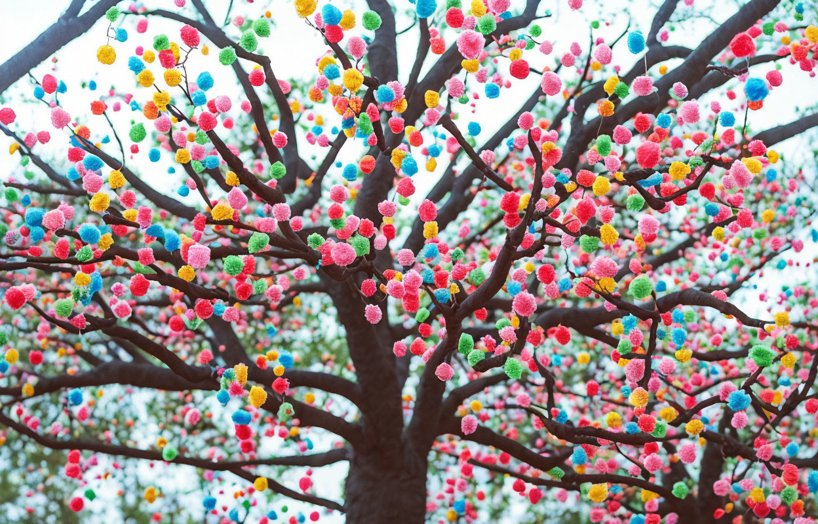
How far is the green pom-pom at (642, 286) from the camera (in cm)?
390.2
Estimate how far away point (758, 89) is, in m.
3.559
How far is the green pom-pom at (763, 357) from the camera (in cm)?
407.0
